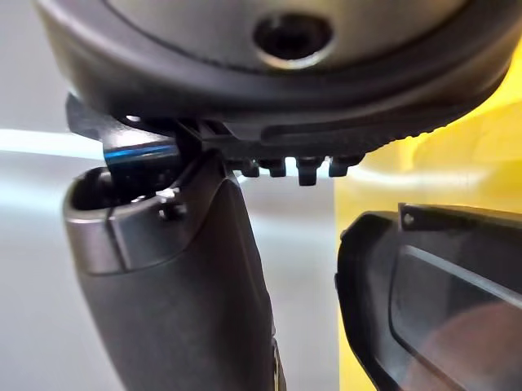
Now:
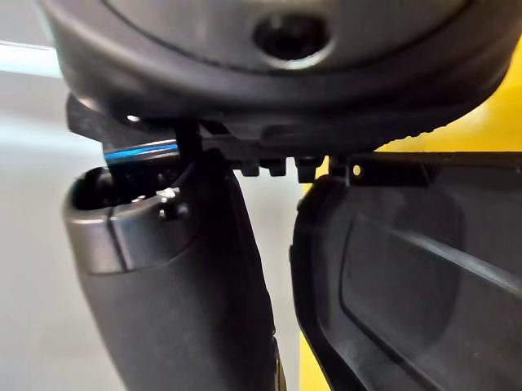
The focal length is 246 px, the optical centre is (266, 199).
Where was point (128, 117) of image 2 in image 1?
on the gripper
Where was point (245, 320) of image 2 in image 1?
on the gripper
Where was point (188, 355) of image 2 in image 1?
moved
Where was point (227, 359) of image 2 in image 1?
on the gripper
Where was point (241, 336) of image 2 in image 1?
on the gripper
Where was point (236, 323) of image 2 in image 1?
on the gripper
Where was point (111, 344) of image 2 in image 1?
on the gripper
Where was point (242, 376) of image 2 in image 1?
on the gripper
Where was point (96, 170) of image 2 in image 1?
on the gripper
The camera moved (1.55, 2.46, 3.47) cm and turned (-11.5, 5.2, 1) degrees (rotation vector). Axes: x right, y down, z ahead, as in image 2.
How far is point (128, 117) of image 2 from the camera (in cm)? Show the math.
Match in image 1: it moves with the camera, so can't triangulate
Depth by eye: about 6.1 cm
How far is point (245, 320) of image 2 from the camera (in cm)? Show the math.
Match in image 1: it moves with the camera, so can't triangulate
Depth by eye: about 7.0 cm
